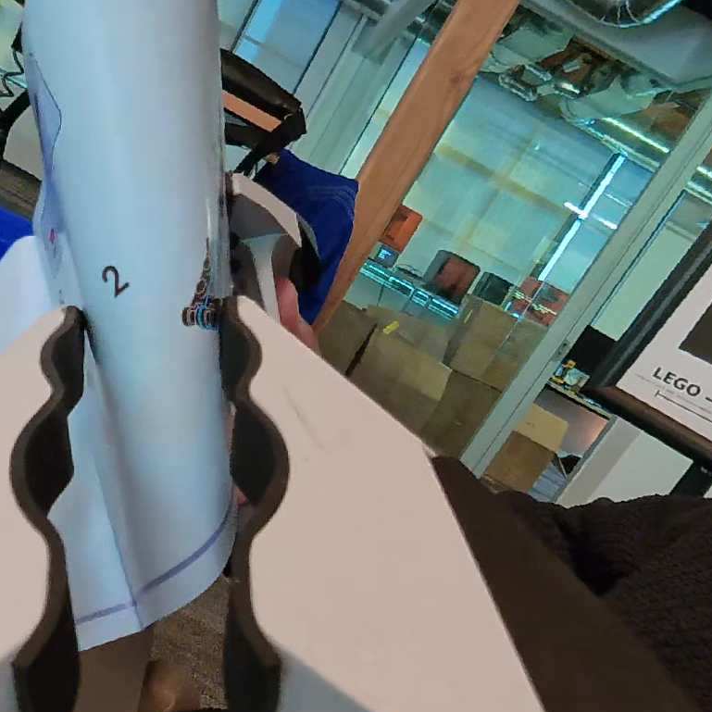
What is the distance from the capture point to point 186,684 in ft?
1.16

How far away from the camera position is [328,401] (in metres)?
0.11

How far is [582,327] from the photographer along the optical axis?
421.1 centimetres

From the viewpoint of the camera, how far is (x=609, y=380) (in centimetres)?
88.4

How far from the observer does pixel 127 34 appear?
4.93 inches

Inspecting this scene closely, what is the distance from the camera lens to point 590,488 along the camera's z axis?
10.515 feet

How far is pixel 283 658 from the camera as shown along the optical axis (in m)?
0.07

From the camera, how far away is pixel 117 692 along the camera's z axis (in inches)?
12.16
